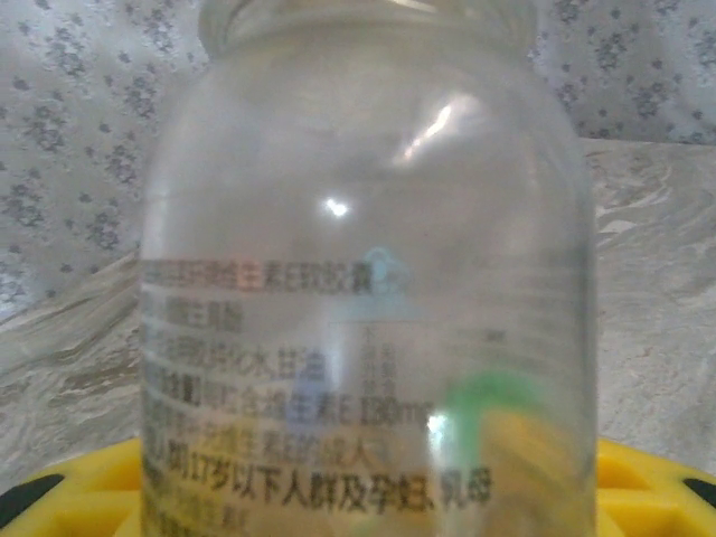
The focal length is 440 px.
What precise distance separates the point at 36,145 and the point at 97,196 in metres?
0.081

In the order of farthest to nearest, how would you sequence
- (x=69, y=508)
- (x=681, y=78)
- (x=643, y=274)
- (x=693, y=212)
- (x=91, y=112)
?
(x=681, y=78)
(x=91, y=112)
(x=693, y=212)
(x=643, y=274)
(x=69, y=508)

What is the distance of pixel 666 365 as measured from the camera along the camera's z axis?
0.283 meters

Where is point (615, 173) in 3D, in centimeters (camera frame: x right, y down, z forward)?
(29.6, -11.2, 51.1)

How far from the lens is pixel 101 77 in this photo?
19.93 inches

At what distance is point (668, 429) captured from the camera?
0.814 feet

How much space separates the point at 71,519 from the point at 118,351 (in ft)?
1.266

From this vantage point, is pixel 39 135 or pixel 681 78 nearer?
pixel 39 135

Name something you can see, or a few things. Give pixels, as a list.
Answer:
- clear glass bottle [369, 224]

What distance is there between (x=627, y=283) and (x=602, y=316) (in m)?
0.047

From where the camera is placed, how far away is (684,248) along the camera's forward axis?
0.377 m

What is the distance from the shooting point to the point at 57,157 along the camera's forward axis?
1.607 feet

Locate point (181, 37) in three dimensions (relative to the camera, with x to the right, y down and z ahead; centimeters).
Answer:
(-23.8, -30.3, 56.9)

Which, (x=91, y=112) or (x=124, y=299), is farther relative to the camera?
(x=91, y=112)

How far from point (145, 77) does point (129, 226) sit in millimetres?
189

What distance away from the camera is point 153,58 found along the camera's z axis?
54.7 cm

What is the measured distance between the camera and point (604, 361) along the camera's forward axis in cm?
29.4

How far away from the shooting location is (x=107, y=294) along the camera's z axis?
19.00 inches
